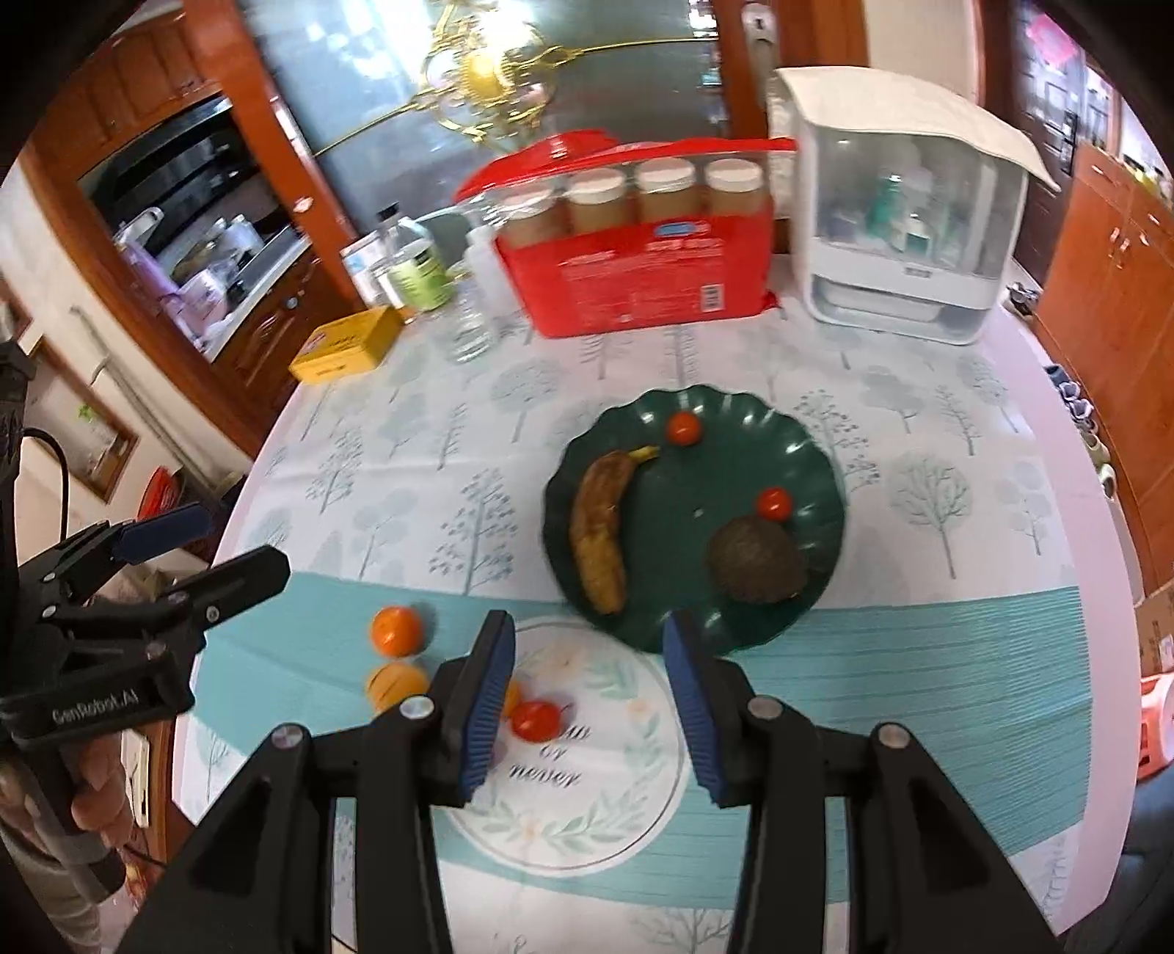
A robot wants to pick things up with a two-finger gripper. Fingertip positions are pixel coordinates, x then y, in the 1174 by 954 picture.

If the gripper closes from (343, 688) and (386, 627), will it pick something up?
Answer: No

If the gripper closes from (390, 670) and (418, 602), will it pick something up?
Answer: Yes

